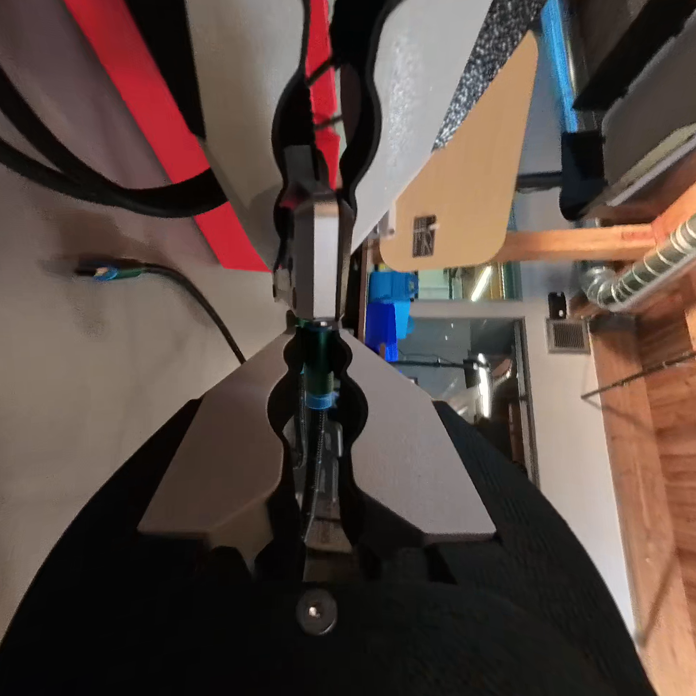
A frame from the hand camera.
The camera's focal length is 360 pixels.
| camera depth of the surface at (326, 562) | 361.6 cm |
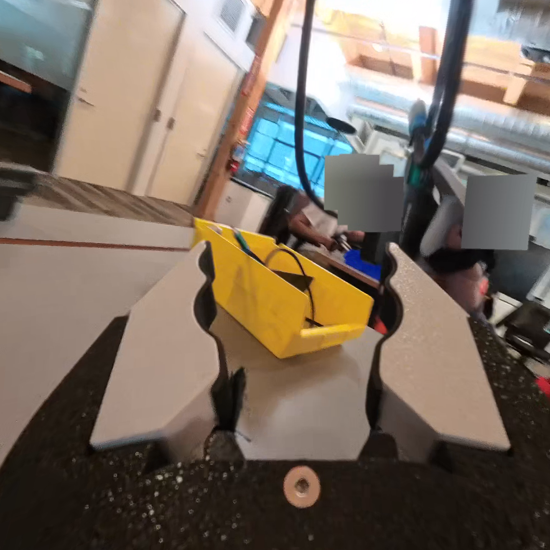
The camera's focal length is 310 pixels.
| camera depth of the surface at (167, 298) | 9.8 cm |
